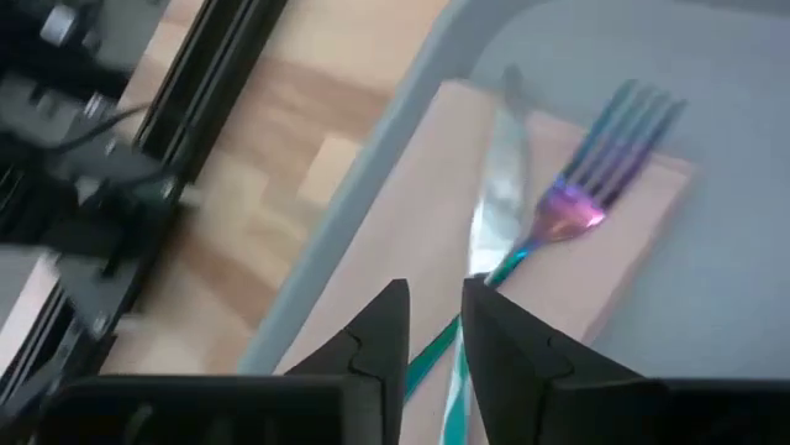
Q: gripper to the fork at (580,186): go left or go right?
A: Right.
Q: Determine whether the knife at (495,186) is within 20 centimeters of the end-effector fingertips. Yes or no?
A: Yes.
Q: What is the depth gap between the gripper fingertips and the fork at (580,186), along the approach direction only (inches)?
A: 2.8 inches.
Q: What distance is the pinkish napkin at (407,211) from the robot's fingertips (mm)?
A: 102 millimeters.
